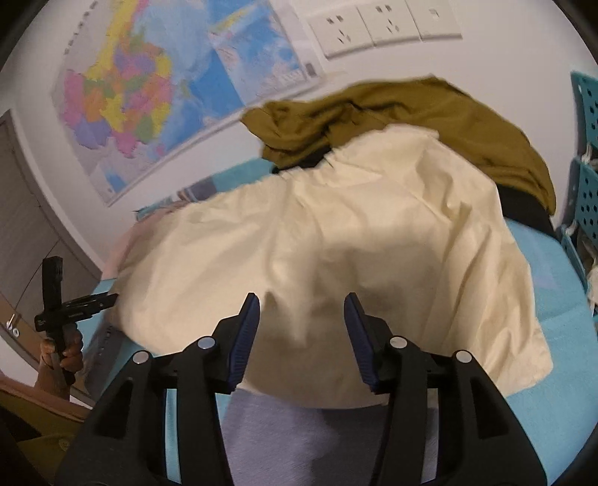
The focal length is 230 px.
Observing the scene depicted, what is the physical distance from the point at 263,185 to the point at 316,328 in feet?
0.655

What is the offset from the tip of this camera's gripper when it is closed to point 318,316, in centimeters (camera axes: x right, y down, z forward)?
(1.2, 0.7, 1.2)

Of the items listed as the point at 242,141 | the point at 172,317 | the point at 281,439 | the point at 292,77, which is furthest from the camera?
the point at 242,141

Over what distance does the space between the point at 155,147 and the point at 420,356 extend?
706 mm

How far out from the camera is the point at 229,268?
19.3cm

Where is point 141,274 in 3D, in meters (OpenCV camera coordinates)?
(-0.215, 0.037, 0.261)

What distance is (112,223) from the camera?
2.631 feet

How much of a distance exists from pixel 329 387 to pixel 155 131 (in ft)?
2.192

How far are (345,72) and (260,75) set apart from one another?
158 millimetres

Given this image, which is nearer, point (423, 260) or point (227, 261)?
point (423, 260)

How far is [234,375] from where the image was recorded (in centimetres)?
6.9

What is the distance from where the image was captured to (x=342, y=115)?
283mm

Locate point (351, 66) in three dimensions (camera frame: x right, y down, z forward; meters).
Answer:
(0.092, -0.308, 0.293)

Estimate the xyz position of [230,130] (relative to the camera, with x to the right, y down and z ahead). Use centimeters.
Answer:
(-15.1, -26.5, 45.6)

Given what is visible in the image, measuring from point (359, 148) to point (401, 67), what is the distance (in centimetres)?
24.2

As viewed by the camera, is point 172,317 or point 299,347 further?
point 172,317

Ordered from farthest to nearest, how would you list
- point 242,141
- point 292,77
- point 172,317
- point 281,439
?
1. point 242,141
2. point 292,77
3. point 172,317
4. point 281,439

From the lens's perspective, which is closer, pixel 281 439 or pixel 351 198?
pixel 281 439

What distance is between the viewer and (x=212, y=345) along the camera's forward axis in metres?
0.073

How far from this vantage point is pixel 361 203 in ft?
0.587

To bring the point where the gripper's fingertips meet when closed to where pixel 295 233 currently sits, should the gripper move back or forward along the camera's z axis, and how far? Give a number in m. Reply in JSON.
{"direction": "forward", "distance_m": 0.063}

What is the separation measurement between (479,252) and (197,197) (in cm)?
64.2

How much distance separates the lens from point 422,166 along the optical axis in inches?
6.81

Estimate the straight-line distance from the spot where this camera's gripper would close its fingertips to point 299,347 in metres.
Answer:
0.026

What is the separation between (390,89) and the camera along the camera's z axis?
9.64 inches

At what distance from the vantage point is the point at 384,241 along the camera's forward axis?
0.495 ft

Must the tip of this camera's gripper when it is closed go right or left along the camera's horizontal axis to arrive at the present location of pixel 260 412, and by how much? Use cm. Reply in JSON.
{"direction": "left", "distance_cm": 3.0}
